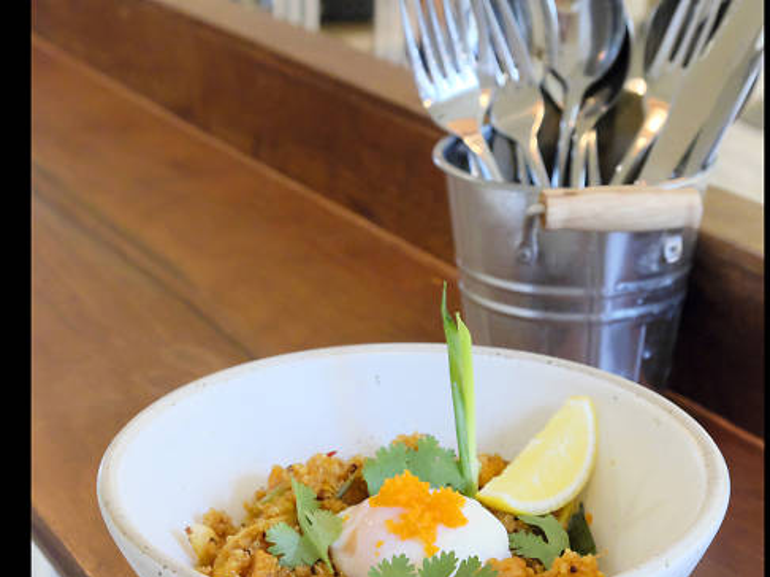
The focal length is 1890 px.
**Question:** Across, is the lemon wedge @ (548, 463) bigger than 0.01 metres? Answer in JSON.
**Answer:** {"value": true}

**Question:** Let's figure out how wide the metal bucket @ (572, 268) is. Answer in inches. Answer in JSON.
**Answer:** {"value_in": 3.8}

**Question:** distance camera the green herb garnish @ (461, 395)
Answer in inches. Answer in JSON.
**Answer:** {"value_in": 25.6}

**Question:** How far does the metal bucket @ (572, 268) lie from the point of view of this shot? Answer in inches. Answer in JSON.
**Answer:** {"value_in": 30.2}

